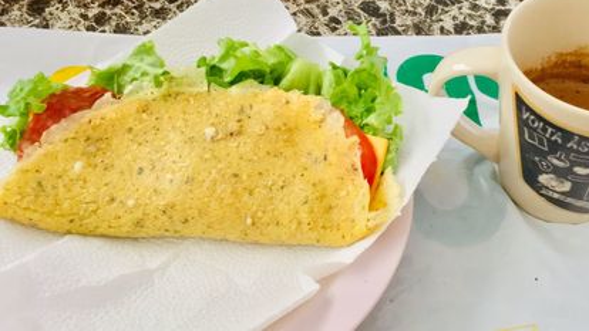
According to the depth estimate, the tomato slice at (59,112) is 473 mm from the camera.
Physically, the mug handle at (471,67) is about 50 mm in length.
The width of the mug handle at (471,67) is 30 mm.
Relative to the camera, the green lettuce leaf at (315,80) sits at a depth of 494 mm.
